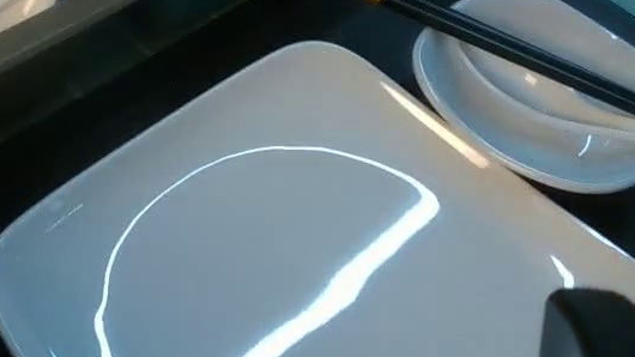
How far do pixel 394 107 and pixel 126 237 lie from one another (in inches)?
6.17

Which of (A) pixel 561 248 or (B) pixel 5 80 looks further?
(A) pixel 561 248

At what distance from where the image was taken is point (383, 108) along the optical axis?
1.739 feet

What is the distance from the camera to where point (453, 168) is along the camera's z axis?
1.711 ft

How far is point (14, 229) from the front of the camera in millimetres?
421

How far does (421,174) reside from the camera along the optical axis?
0.517 m

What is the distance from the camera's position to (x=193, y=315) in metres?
0.436

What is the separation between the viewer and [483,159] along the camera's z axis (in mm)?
523

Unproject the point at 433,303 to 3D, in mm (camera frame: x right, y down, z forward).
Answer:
(49, 53, 476)

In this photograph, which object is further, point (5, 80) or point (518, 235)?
point (518, 235)

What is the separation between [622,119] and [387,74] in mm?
117

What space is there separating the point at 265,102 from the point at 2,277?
0.520 feet

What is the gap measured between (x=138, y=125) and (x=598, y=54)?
0.252 metres

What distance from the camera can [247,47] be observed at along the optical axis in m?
0.551

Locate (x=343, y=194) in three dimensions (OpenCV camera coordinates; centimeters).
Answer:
(1.2, 0.7, 49.7)

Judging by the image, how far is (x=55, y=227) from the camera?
430 millimetres

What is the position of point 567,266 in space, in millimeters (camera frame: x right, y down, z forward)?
(111, 39, 504)

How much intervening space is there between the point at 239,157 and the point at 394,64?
0.127m

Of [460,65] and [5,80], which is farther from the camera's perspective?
[460,65]

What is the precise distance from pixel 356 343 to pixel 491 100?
16.2 centimetres

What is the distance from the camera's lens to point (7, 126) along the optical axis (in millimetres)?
471
